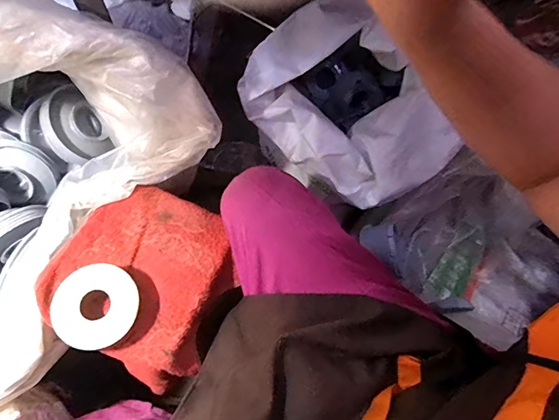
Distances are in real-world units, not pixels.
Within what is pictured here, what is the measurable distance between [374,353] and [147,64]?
414 millimetres

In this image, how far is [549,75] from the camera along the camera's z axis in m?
0.269

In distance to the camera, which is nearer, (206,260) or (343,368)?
(343,368)

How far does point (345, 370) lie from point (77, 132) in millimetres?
548

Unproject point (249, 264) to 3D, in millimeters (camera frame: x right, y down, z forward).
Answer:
(-38, 68, 495)

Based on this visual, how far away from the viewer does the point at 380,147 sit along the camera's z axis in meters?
0.633

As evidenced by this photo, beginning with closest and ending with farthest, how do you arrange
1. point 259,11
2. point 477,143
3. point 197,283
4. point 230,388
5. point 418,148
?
point 259,11, point 477,143, point 230,388, point 197,283, point 418,148

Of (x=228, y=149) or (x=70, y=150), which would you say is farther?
(x=228, y=149)

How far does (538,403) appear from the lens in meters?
0.236

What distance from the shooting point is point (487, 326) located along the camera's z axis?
22.31 inches

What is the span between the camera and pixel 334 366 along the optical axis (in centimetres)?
44.8

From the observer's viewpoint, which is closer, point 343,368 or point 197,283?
point 343,368

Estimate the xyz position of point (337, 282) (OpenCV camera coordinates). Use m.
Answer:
(0.067, 0.085, 0.473)

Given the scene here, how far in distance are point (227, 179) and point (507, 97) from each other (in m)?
0.714

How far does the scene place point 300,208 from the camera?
0.507m

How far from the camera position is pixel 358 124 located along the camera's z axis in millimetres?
674

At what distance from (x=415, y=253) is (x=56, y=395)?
0.615 m

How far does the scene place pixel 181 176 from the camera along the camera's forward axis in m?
0.657

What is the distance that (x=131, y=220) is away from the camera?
54.3cm

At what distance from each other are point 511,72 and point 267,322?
356mm

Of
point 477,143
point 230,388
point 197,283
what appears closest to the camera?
point 477,143

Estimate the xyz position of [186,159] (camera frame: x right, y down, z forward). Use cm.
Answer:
(-13.6, -7.3, 57.5)

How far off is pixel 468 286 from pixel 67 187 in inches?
26.91
